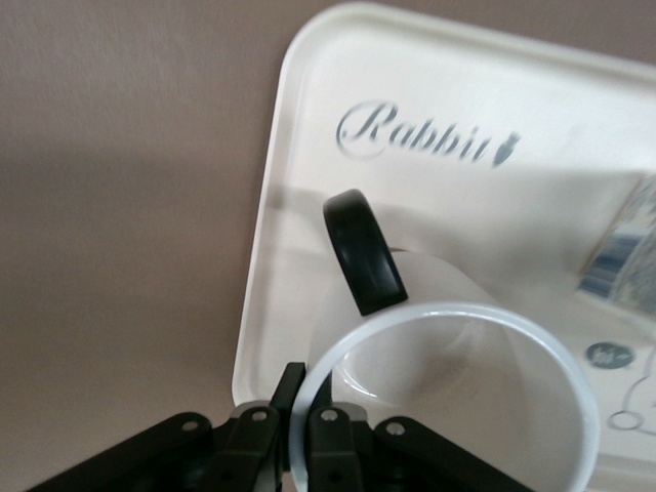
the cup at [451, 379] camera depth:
20 cm
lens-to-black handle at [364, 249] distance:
12 cm
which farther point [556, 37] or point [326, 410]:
Point [556, 37]
